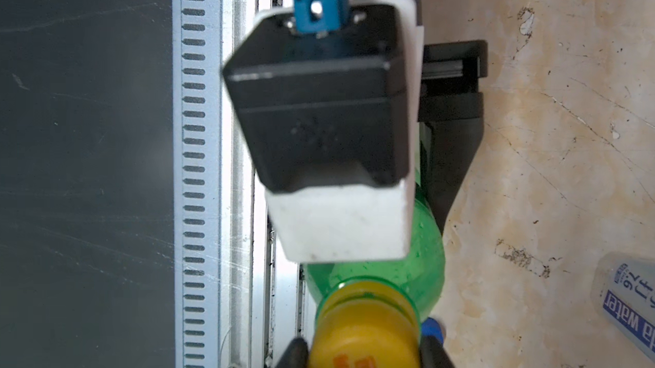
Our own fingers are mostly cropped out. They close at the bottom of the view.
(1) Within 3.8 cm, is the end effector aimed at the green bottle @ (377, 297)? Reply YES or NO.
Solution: YES
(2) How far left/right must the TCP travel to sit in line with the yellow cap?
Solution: left: 0.1 cm
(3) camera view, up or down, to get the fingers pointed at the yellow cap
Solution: up
